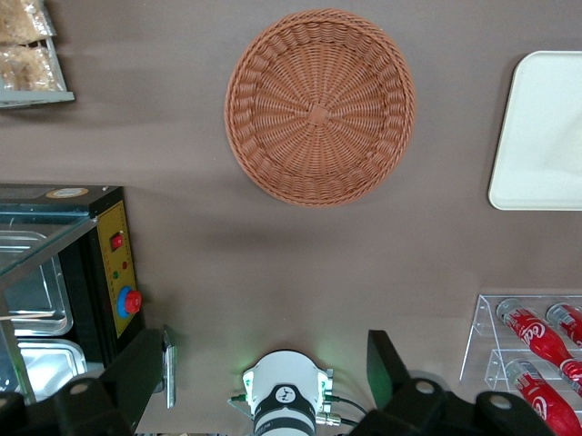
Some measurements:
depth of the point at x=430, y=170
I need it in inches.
24.8 inches.
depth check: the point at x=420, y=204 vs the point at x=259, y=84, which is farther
The point at x=420, y=204.
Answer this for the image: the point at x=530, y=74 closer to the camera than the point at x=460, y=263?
Yes.
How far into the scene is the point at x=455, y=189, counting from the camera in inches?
25.4 inches.
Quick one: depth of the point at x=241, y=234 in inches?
26.6 inches.
